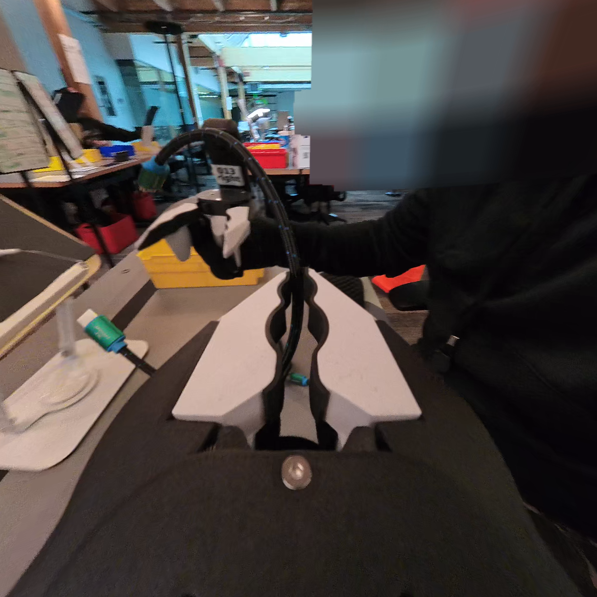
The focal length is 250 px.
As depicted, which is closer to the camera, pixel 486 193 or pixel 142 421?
pixel 142 421

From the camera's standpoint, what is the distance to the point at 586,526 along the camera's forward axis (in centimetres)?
25.3

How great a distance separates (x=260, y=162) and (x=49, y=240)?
1655 mm

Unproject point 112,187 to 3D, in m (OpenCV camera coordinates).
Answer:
(-2.094, -1.251, 2.819)

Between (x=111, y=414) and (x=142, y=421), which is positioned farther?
(x=111, y=414)

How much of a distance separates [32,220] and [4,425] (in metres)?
0.304

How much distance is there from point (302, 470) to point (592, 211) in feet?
1.037

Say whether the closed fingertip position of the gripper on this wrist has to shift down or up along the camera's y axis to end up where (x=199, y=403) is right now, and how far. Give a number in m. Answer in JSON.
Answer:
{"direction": "down", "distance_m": 0.043}

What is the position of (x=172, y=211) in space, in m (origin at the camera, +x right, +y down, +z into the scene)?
(-0.150, -0.103, 0.298)

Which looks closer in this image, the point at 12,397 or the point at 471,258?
the point at 471,258

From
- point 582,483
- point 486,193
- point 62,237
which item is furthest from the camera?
point 62,237

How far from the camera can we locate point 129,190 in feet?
9.827

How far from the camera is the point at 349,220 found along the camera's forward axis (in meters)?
3.238

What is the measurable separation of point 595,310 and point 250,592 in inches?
11.68

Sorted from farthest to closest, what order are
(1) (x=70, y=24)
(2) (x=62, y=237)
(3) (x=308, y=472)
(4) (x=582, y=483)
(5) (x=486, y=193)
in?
(1) (x=70, y=24) > (2) (x=62, y=237) > (5) (x=486, y=193) > (4) (x=582, y=483) > (3) (x=308, y=472)

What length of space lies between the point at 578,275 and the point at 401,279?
5.297 feet

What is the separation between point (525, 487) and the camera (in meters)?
0.280

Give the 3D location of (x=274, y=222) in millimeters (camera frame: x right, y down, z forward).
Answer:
(-39, -123, 404)

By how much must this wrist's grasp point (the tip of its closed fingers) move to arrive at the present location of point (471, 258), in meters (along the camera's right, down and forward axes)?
(0.219, -0.036, 0.166)

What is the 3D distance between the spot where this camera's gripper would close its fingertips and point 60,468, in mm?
421

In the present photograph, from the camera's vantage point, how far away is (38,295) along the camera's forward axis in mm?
320

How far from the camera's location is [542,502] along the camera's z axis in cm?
27.3

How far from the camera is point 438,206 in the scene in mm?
378

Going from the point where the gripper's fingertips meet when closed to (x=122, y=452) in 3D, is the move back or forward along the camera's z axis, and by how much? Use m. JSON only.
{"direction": "back", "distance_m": 0.096}

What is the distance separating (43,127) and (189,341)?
1735 millimetres

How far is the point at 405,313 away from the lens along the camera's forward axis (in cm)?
161.3

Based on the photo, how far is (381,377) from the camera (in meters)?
0.073
